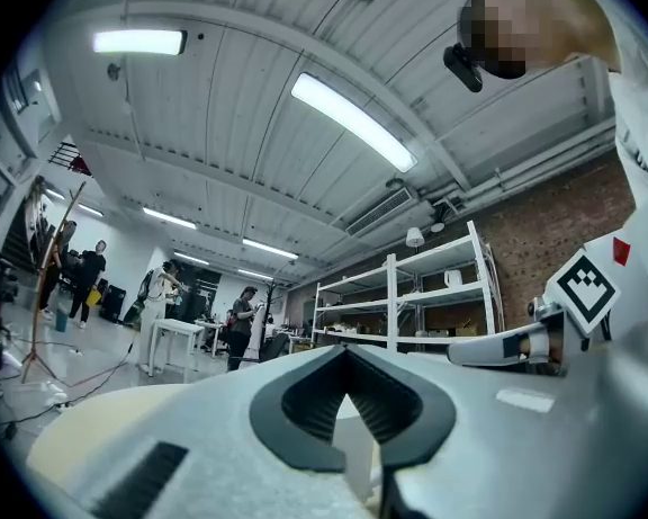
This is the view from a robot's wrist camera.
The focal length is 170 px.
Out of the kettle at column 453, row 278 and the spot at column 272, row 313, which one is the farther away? spot at column 272, row 313
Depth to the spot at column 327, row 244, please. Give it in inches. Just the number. 158.1
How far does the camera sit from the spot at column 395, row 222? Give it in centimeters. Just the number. 234.3
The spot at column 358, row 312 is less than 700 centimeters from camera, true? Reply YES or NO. YES
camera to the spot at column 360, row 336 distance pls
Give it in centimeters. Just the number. 210.5
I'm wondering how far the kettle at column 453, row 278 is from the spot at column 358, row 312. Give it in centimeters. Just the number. 193.1
